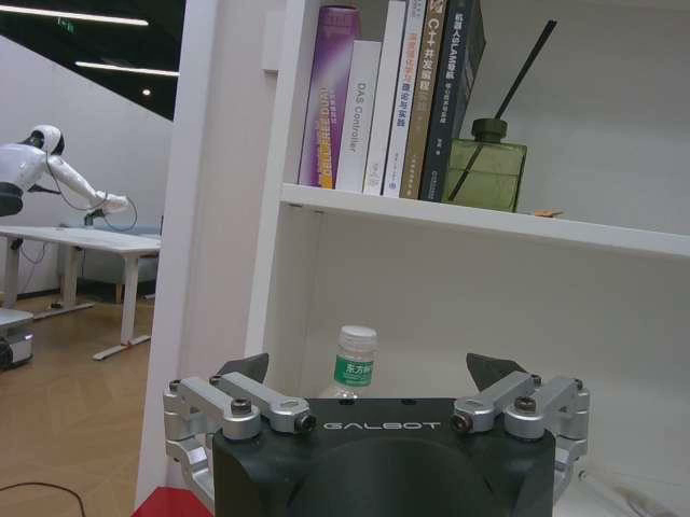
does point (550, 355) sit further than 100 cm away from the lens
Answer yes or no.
no
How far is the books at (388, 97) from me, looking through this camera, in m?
0.450 m
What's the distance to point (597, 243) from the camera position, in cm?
39.1 cm
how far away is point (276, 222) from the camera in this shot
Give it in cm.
42.0 cm
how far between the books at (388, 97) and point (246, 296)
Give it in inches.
15.4 in
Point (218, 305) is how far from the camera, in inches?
27.5 in
